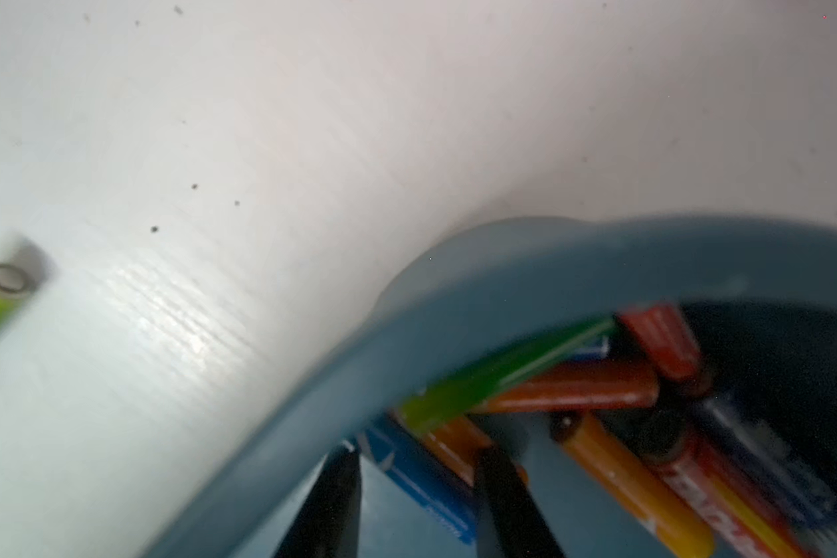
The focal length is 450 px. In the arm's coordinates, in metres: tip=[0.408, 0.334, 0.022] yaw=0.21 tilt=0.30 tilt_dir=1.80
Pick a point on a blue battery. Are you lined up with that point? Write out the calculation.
Blue battery: at (425, 487)
Going straight down, the gripper lands at: (409, 457)
Error right in the picture ~ 0.004 m
Error up in the picture ~ -0.007 m
Picture right, in the arm's axes = (cos(yaw), sin(yaw)) = (cos(0.21), sin(0.21)) = (0.978, 0.208)
Picture up, in the arm's axes = (-sin(yaw), cos(yaw)) = (-0.208, 0.978)
Move = error right * picture right + error up * picture up = 0.004 * (0.978, 0.208) + (-0.007) * (-0.208, 0.978) = (0.005, -0.006) m
Goal = tip + move = (0.408, 0.334) + (0.005, -0.006) = (0.413, 0.328) m
Distance to move = sqrt(0.005**2 + (-0.006)**2) = 0.008 m
Lined up (within 0.02 m)? 0.008 < 0.02, so yes
